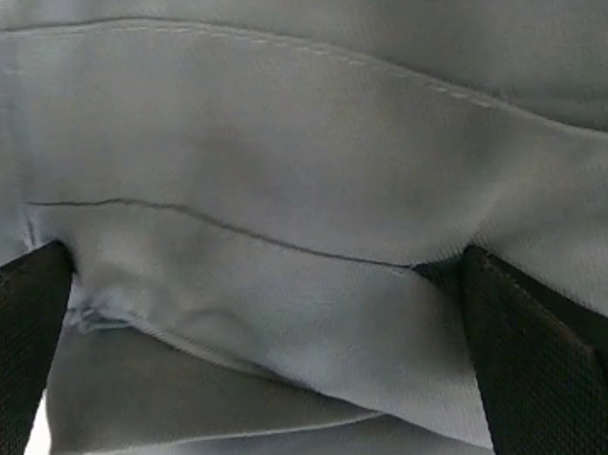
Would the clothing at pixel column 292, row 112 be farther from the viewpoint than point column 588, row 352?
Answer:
yes
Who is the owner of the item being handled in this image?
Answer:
The owner cannot be determined from the photo.
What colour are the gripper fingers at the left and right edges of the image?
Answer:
Black
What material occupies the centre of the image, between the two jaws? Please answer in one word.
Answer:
Fabric
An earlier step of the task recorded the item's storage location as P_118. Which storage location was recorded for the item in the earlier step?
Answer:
P_118
